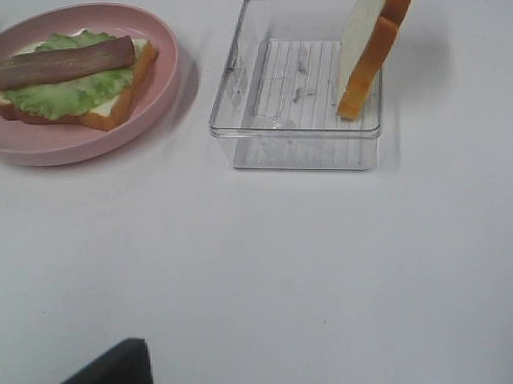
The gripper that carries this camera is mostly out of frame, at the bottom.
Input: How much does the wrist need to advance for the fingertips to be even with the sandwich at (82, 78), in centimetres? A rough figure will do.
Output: That'd be 37 centimetres.
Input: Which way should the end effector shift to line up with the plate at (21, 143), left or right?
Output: Should be left.
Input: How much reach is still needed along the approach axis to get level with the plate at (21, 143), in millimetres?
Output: 352 millimetres along the approach axis.
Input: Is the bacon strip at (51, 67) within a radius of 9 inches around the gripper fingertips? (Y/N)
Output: N
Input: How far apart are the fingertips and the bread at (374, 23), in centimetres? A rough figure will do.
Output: Estimated at 32 centimetres.
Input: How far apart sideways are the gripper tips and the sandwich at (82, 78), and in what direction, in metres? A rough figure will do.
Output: 0.21 metres to the left or so.
